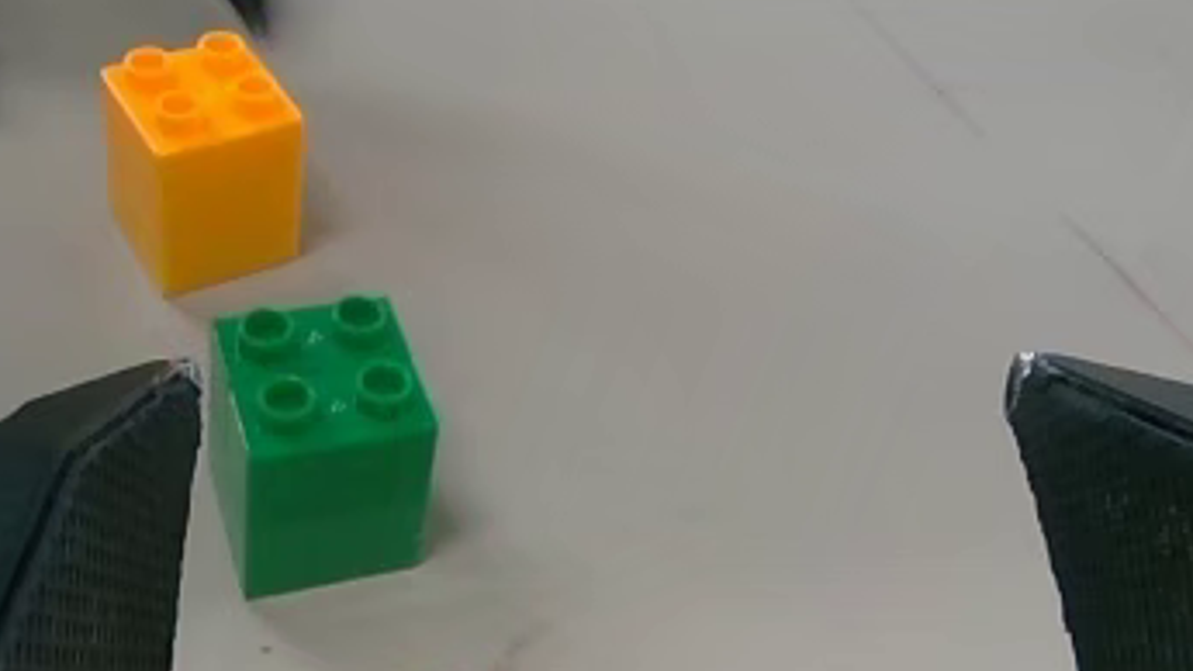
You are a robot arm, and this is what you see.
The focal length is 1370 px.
Which side of the green cube at [323, 413] do I nudge, left or right, so it ends up closer to the middle of the image?
left
Would it be wrong to say the green cube at [323, 413] is in the left half of the picture?
no
Rotating the picture 90 degrees counterclockwise, which would sit farther left, the green cube at [323, 413] or the yellow-orange plastic block at [205, 133]?
the yellow-orange plastic block
